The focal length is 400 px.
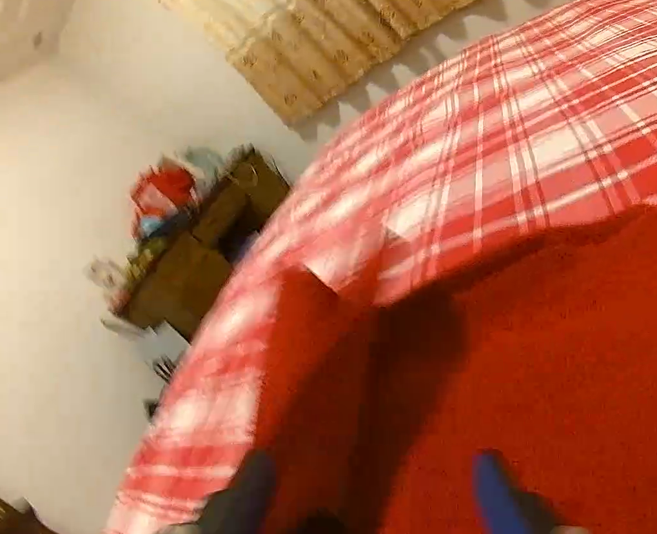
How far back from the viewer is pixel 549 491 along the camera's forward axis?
4.53 inches

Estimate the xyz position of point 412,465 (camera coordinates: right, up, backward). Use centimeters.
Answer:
(4.1, -9.8, -17.6)

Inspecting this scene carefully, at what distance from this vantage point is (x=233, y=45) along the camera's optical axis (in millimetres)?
1945

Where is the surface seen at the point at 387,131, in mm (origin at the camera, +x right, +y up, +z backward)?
(112, 282, -776)

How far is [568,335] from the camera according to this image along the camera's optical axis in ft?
0.532

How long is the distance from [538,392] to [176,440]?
0.452 meters

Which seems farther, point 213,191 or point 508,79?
point 213,191

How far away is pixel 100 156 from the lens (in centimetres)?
223.6

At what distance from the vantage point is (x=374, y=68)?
188.5 centimetres

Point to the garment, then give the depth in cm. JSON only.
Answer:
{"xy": [594, 372], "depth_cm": 13.6}

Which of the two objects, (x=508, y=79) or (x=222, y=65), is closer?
(x=508, y=79)

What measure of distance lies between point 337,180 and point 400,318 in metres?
0.542

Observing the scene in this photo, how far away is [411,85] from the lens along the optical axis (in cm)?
102.0

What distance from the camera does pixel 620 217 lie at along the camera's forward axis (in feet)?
0.601

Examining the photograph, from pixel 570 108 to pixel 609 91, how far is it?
48mm

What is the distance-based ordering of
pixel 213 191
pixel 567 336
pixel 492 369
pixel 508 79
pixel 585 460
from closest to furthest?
pixel 585 460, pixel 567 336, pixel 492 369, pixel 508 79, pixel 213 191

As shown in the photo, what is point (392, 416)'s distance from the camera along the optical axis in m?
0.210

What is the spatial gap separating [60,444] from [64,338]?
54.0 centimetres
